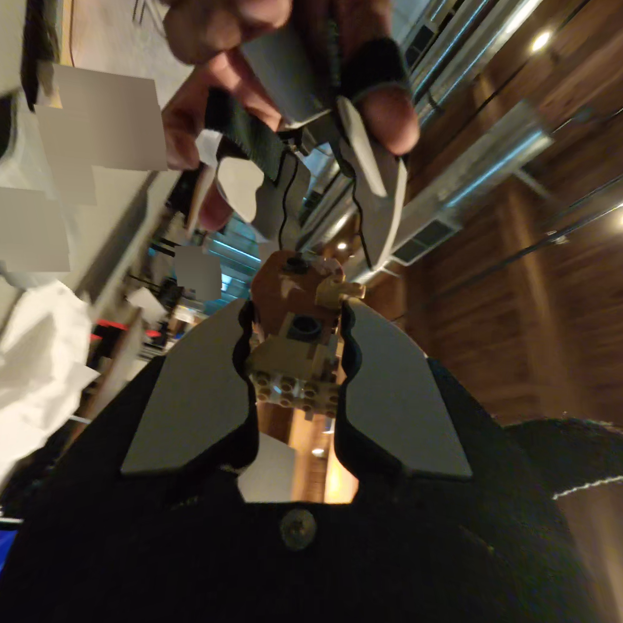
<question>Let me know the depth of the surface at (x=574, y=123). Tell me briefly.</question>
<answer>108.2 inches, roughly.</answer>
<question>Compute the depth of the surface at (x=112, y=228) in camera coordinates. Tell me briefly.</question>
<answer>Somewhere near 19.6 inches.</answer>
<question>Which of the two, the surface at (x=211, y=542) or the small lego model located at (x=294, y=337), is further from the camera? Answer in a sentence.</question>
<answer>The small lego model located at (x=294, y=337) is more distant.</answer>
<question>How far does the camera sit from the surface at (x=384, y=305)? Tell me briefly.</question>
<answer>174.6 inches, roughly.</answer>
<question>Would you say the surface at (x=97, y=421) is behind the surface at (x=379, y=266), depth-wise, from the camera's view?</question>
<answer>No</answer>
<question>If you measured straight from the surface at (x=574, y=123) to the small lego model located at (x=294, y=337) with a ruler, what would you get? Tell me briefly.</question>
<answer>About 150.7 inches.</answer>
